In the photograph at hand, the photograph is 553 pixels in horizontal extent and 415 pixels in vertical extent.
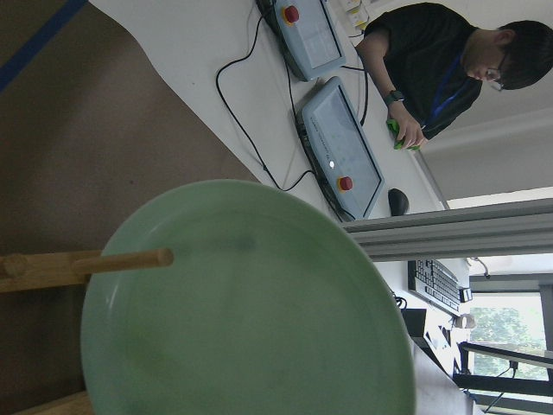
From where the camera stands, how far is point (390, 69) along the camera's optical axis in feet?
4.605

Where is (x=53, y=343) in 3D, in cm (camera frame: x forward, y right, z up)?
(26.9, -15.0, -9.0)

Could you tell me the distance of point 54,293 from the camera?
272 mm

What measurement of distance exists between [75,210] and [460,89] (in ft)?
4.920

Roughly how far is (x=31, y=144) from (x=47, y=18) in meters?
0.102

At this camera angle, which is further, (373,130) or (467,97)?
(467,97)

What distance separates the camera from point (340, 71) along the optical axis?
999 mm

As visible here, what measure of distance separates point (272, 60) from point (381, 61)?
2.159ft

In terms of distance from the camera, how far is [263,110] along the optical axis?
0.717 meters

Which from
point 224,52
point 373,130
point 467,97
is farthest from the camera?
point 467,97

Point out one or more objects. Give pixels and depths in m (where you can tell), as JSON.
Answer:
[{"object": "rack peg", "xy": [121, 258]}, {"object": "seated operator", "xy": [441, 61], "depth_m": 1.402}]

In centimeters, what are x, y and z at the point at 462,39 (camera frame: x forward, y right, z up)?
(139.1, 64.5, 59.2)

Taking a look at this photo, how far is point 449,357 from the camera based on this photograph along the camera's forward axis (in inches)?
44.94

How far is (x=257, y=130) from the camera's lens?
2.270 feet

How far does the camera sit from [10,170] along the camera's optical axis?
0.276 metres

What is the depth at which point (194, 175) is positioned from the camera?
418 millimetres

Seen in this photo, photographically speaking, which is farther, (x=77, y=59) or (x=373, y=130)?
(x=373, y=130)

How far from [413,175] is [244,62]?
0.813 metres
